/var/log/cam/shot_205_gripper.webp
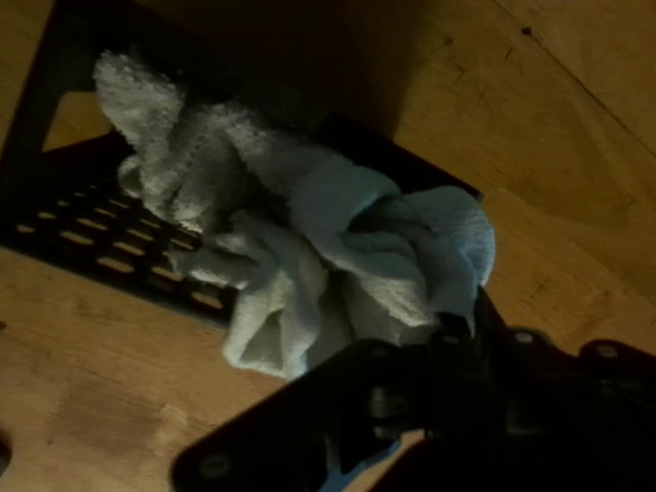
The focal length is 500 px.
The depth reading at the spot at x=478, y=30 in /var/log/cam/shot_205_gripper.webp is 27.7 centimeters.
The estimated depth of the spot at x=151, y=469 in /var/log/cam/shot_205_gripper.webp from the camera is 33.3 centimeters.
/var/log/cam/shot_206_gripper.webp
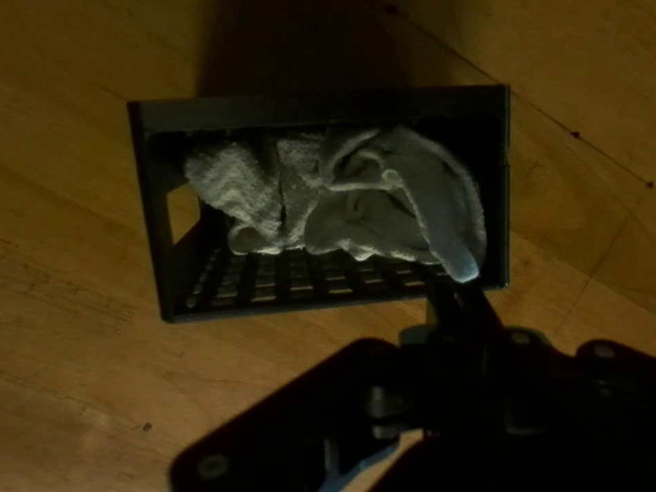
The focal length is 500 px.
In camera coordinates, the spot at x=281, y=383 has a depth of 34.0 centimeters.
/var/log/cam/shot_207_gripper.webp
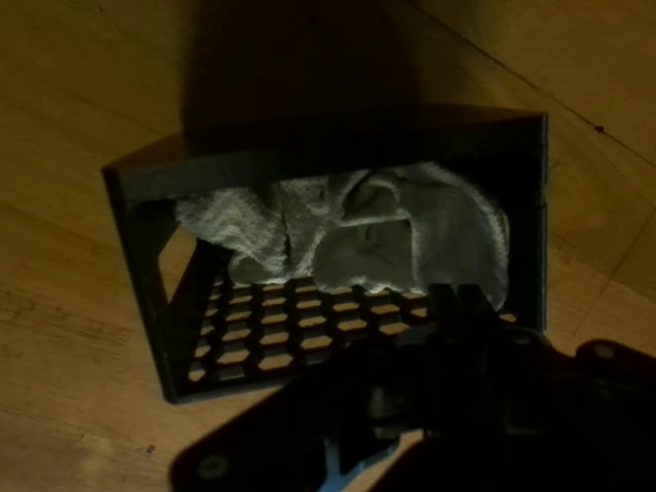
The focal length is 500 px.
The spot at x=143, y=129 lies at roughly 26.8 centimeters from the camera.
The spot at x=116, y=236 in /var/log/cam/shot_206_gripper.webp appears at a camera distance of 31.1 centimeters.
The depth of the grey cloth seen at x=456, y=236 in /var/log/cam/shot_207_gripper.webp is 18.9 centimeters.
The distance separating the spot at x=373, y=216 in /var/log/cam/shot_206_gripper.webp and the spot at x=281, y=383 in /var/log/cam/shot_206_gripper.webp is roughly 15.7 centimeters.
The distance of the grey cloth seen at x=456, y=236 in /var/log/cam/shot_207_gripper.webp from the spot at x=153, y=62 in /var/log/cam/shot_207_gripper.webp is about 17.7 centimeters.
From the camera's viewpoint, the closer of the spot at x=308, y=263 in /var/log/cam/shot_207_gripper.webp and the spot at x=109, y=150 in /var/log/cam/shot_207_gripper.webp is the spot at x=308, y=263 in /var/log/cam/shot_207_gripper.webp.
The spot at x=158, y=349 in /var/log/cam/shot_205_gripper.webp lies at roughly 31.0 centimeters from the camera.
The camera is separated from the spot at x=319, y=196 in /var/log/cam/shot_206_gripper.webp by 24.4 centimeters.
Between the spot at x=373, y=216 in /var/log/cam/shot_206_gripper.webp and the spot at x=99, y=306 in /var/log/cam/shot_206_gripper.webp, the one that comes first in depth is the spot at x=373, y=216 in /var/log/cam/shot_206_gripper.webp.
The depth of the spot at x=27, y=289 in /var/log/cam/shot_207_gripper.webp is 28.7 centimeters.
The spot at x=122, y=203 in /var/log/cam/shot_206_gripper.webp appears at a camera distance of 30.7 centimeters.
